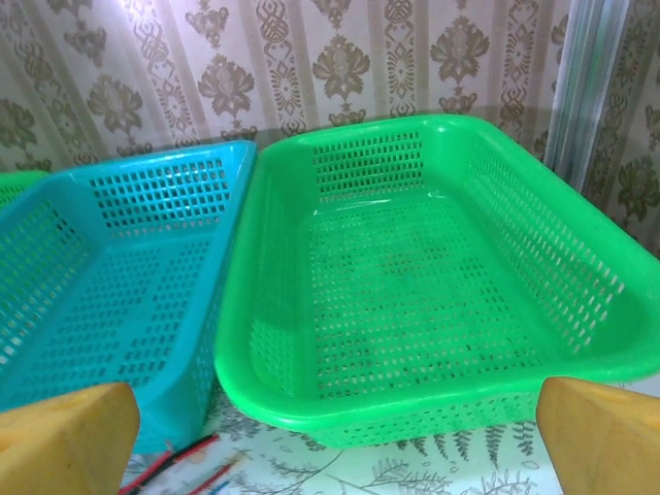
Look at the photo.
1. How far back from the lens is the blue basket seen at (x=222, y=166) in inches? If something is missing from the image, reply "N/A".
18.8 inches
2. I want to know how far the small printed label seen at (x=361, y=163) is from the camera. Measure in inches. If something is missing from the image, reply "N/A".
N/A
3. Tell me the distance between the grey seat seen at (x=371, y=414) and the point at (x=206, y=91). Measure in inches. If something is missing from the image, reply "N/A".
N/A
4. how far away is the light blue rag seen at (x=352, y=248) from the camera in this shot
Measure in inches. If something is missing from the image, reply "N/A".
N/A
